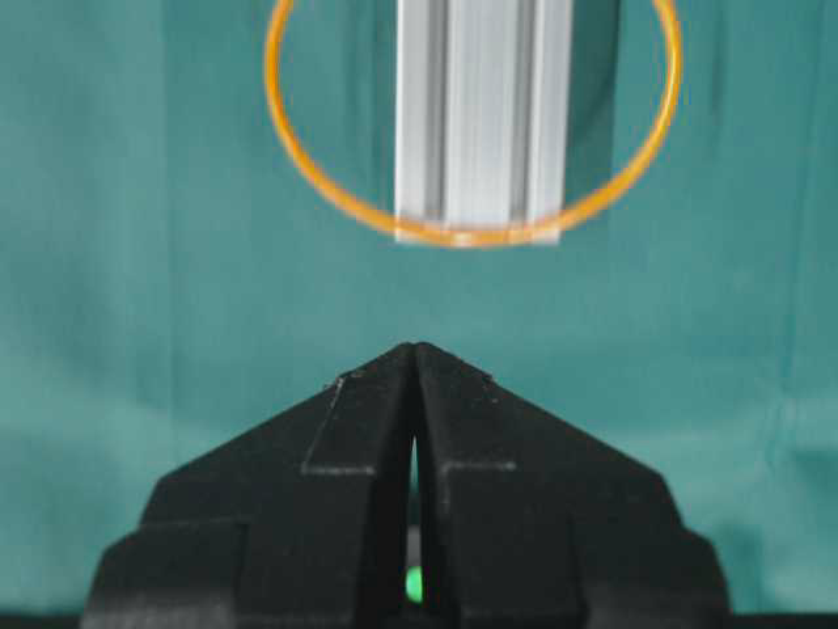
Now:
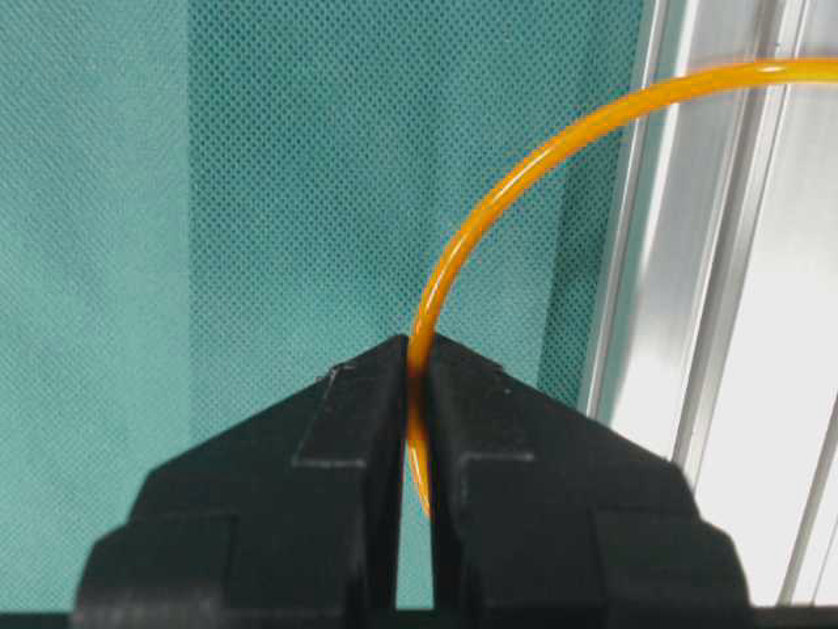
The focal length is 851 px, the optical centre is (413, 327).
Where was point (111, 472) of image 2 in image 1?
[111, 166]
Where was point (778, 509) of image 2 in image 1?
[508, 107]
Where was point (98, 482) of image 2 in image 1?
[102, 174]
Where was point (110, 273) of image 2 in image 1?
[106, 21]
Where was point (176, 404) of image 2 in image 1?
[150, 111]
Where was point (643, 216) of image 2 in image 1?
out of view
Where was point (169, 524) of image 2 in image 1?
on the gripper
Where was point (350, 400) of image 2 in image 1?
on the gripper
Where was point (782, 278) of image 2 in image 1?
out of view
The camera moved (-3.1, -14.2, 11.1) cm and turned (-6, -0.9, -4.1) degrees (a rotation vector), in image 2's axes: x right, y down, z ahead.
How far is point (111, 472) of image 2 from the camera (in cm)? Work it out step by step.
Match in image 1: (111, 166)
Lens distortion: small
Without the rotation = (111, 166) rotated by (6, 0.9, 4.1) degrees = (134, 51)
Disparity in y = 51 - 472 = -421 px
Pixels from centre = 51 - 327 = -276 px
Depth = (focal length * move down - pixels from centre * move ahead) / disparity = (851 * (-14.2) - (-276) * 11.1) / (-421) = (-12084.2 - (-3063.6)) / (-421) = -9020.6 / (-421) = 21.4 cm
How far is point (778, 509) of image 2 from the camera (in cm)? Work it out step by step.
Match in image 1: (508, 107)
Lens distortion: small
Without the rotation = (508, 107) rotated by (6, 0.9, 4.1) degrees = (544, 17)
Disparity in y = 17 - 509 = -492 px
Pixels from centre = 17 - 327 = -310 px
Depth = (focal length * move down - pixels from centre * move ahead) / disparity = (851 * (-14.2) - (-310) * 11.1) / (-492) = (-12084.2 - (-3441)) / (-492) = -8643.2 / (-492) = 17.6 cm
